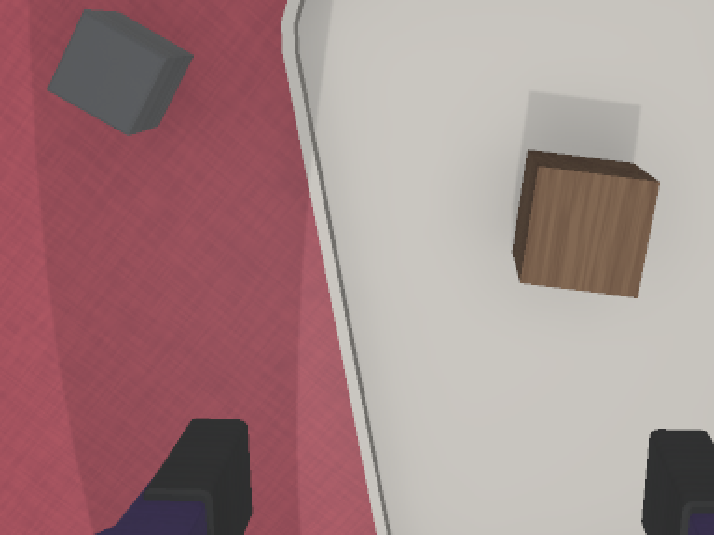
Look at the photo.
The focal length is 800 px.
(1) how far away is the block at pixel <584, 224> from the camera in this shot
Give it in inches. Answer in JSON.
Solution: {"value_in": 10.7}
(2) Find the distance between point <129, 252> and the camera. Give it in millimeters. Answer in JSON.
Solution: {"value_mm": 344}
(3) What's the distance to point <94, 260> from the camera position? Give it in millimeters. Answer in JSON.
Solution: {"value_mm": 347}
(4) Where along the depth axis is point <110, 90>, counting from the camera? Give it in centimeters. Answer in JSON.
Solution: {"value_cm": 29.3}
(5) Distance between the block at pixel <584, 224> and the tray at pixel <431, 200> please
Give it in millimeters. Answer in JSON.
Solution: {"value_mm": 69}
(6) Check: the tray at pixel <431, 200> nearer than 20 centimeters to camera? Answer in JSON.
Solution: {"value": false}
